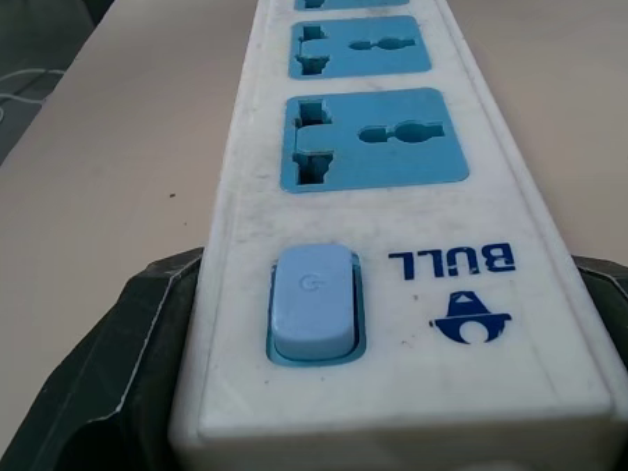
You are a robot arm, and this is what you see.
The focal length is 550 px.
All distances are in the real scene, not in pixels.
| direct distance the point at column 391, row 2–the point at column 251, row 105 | 2.6 in |
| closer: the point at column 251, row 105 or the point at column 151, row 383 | The point at column 151, row 383 |
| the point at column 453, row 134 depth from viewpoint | 4.1 in |
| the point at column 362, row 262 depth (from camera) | 3.1 in |
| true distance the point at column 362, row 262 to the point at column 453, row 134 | 1.6 in |
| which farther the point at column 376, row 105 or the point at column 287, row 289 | The point at column 376, row 105 |
